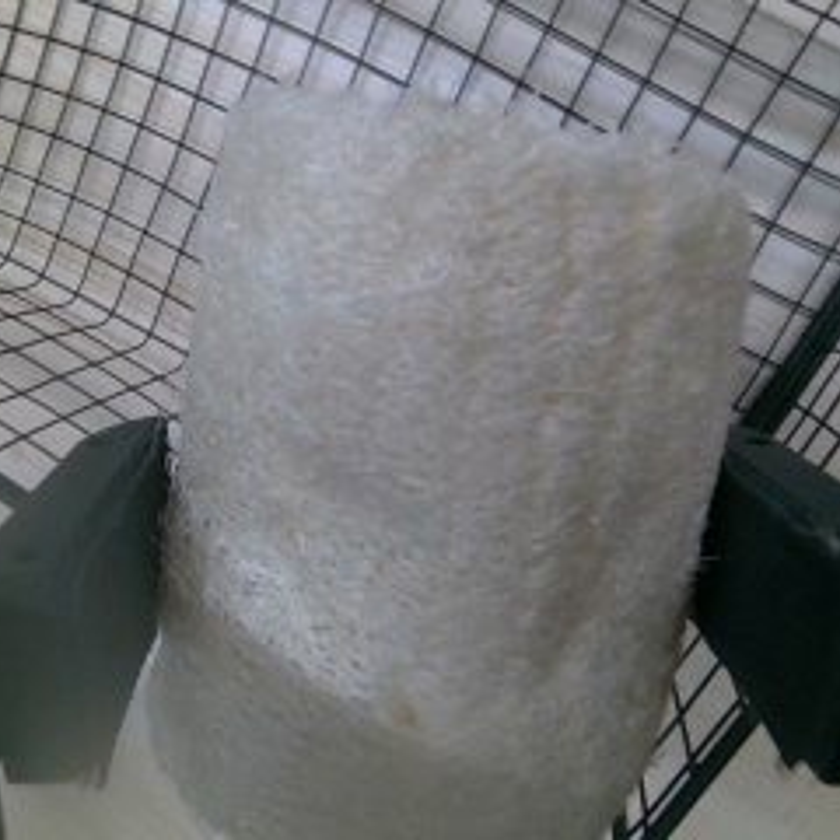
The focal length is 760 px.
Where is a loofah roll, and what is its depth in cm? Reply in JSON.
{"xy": [460, 372], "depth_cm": 6.5}
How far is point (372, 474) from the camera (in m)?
0.068
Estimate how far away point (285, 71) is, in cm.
19.2
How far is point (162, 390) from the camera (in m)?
0.222
